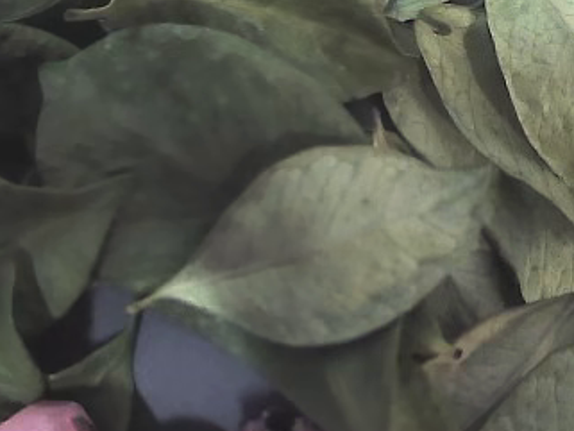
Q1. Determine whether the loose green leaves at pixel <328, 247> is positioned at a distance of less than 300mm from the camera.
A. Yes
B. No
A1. A

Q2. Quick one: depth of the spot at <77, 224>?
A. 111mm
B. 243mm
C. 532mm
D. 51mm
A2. A

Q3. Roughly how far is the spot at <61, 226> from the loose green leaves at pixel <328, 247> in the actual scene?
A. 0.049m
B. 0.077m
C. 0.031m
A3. C

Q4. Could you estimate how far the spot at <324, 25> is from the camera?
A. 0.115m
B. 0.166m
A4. A

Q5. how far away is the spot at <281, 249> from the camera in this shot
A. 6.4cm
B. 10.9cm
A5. B

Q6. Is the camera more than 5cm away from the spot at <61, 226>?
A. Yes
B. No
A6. A

